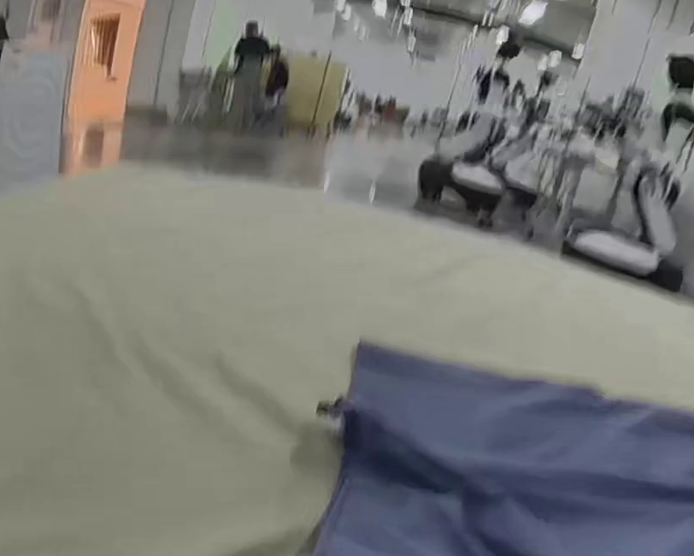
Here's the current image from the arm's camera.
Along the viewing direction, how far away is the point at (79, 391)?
31.4 cm

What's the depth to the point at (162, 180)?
102.5 cm

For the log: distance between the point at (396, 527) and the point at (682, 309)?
99.8 cm

